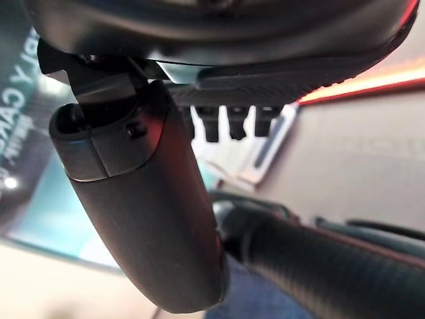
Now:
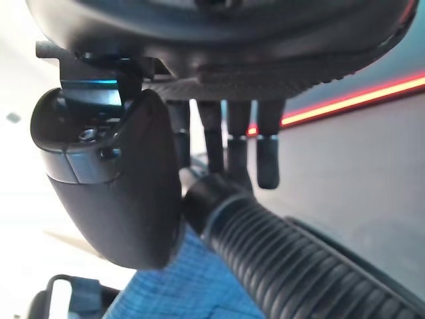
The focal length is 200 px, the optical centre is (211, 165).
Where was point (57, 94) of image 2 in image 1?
on the gripper
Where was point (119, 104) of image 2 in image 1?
moved
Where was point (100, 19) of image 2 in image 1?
on the gripper
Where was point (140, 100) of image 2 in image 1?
on the gripper
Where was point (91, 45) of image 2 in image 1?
on the gripper
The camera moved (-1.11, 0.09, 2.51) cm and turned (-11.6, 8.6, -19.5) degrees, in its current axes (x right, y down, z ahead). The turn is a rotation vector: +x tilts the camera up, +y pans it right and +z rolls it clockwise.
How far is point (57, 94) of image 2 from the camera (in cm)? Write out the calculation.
Match in image 1: it moves with the camera, so can't triangulate
Depth by eye ≈ 6.3 cm
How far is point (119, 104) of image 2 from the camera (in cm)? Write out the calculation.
Match in image 1: it moved, so can't triangulate
Depth by eye ≈ 5.6 cm
